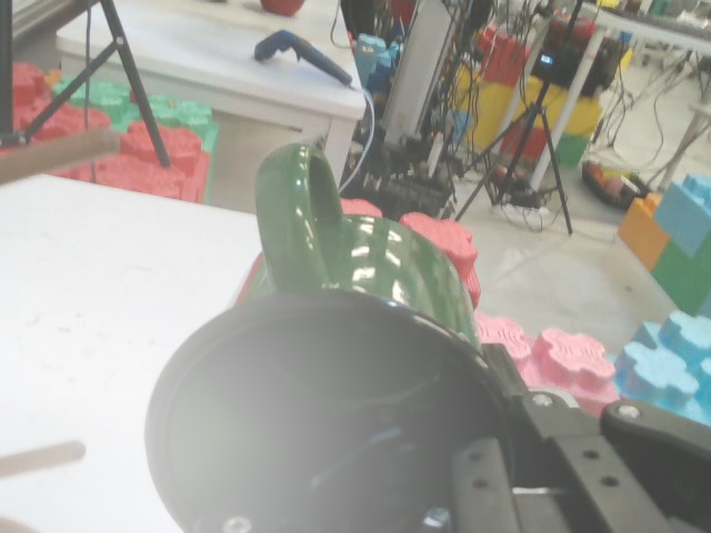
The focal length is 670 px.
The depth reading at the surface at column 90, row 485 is 0.4 meters.
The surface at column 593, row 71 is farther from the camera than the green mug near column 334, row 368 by 2.9 meters.
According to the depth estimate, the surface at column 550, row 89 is 3.0 meters from the camera.
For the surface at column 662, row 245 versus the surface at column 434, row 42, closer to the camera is the surface at column 434, row 42.
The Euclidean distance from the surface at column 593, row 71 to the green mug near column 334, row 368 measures 3.2 meters.
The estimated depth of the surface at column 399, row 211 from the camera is 2.3 meters.
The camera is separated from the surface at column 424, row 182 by 2.3 meters.
